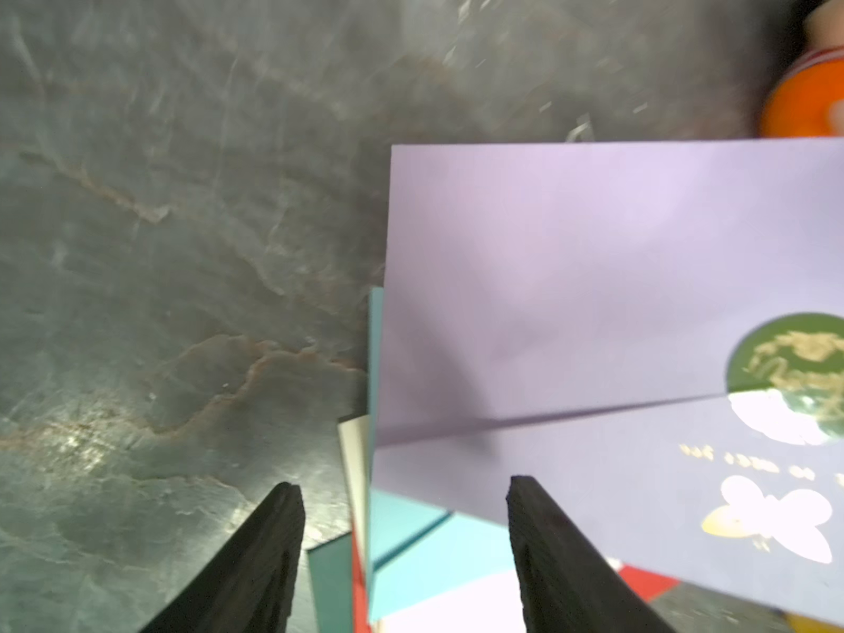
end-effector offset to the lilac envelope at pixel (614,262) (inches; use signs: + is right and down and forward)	3, -2, 2
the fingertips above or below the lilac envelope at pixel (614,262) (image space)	below
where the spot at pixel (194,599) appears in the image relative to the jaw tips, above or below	below
